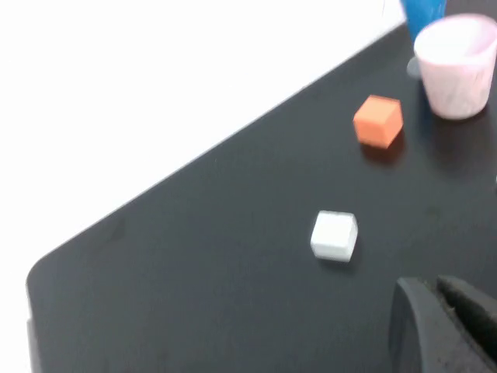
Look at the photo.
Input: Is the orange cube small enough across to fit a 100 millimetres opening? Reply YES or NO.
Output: YES.
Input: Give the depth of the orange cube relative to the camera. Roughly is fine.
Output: Around 510 millimetres.
